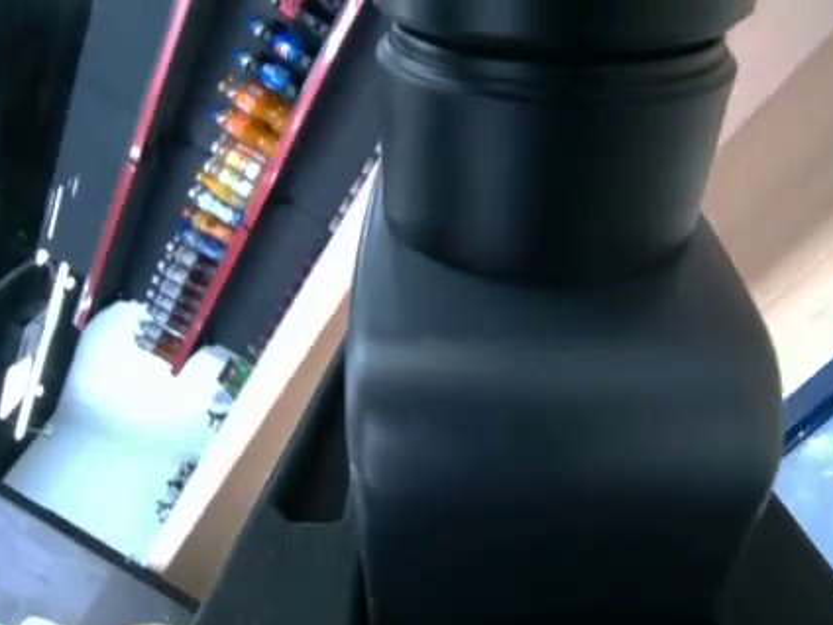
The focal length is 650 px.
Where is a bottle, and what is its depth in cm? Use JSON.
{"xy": [252, 99], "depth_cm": 178.5}
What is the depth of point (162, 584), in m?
0.587
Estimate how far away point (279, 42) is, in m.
1.710
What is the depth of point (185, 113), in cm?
189.1
